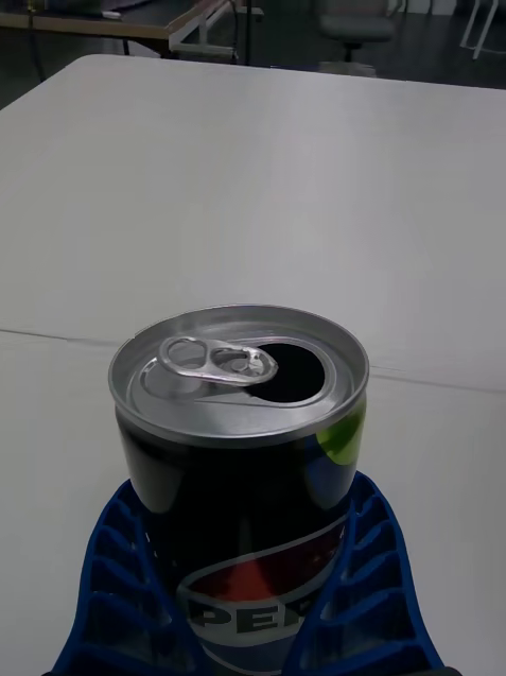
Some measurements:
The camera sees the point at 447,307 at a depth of 28.9 cm.
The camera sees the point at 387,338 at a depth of 26.7 cm.
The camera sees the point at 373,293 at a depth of 29.6 cm.
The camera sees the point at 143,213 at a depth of 35.5 cm.
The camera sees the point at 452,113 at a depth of 55.1 cm.
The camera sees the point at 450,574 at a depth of 17.4 cm.
